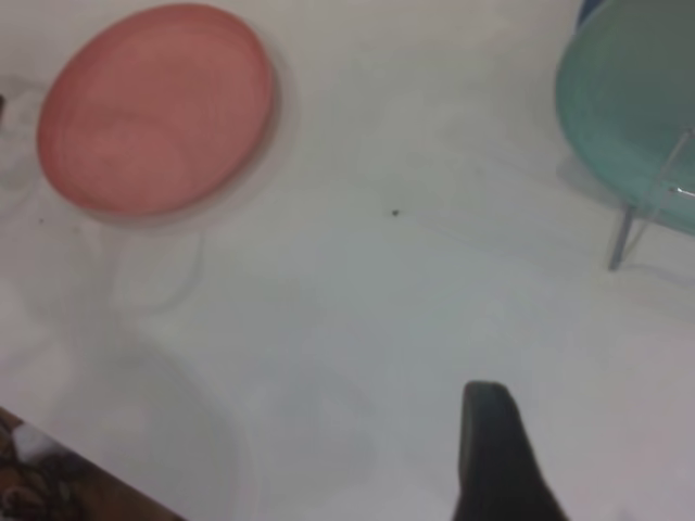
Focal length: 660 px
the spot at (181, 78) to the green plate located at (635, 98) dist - 37.3 centimetres
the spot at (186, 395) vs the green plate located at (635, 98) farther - the spot at (186, 395)
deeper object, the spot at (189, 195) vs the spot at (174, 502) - the spot at (189, 195)
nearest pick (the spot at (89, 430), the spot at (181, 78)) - the spot at (89, 430)
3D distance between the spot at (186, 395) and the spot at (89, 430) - 7.4 centimetres
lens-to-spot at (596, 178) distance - 45.1 centimetres
